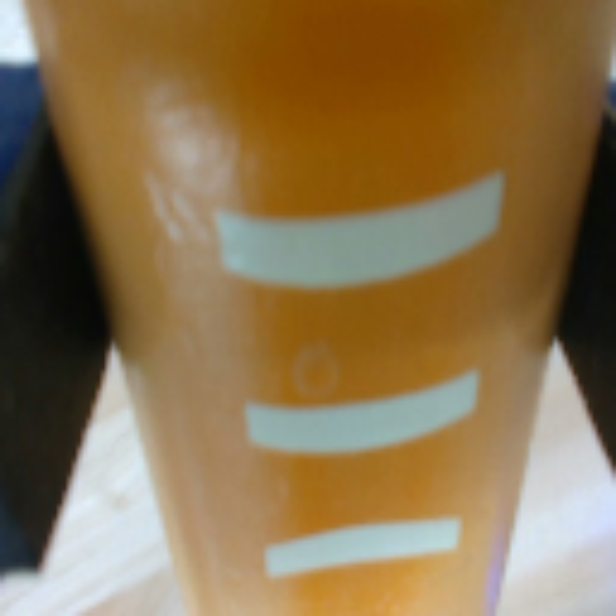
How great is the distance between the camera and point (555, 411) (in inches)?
9.59

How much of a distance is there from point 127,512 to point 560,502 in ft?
0.631

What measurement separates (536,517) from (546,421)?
0.166 feet

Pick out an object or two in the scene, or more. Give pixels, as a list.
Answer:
- bread (339, 291)

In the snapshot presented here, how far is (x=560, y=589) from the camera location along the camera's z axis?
31.1 cm

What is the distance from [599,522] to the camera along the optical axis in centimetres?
28.4

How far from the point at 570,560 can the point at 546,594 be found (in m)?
0.023

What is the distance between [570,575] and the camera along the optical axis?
305 millimetres

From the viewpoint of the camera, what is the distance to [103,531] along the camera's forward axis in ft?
0.832

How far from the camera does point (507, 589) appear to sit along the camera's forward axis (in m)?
0.306

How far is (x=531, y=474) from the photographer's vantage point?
26.2cm

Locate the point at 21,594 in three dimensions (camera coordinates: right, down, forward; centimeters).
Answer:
(-12.8, 9.6, 26.8)

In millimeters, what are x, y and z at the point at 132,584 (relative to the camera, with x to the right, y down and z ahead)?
(-81, 95, 274)

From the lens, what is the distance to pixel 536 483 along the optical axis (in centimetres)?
26.6

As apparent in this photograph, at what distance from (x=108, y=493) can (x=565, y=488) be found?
19.8 cm
